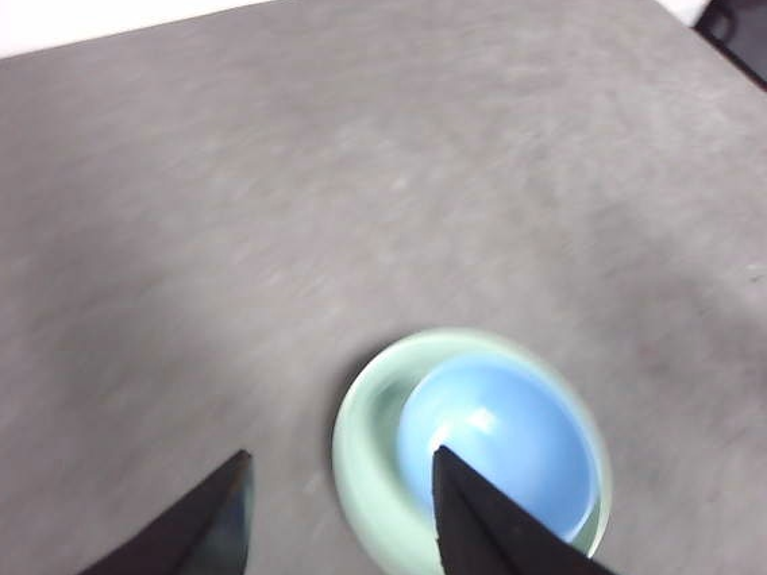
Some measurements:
[request] How far is the green plate at (393, 528) displaced sideways from the gripper fingers in millimeters? A rough figure will do. Digits only. Use signs: + is right.
[reply] 32
[request] What's the remaining forward stroke to the green plate at (393, 528) in millimeters? A rough figure will do. Digits only.
[reply] 235
[request] Along the viewing direction, how far away is the blue bowl at (492, 406) in millimeters? A rough figure will do. Digits only.
[reply] 463
[request] In this picture, the blue bowl at (492, 406) is left of the gripper or right?
[reply] right
[request] vertical distance from gripper axis to the green plate at (393, 528) (gripper frame) in millimeters? A rough figure will do. Digits only. Use signs: + is down.
[reply] 207
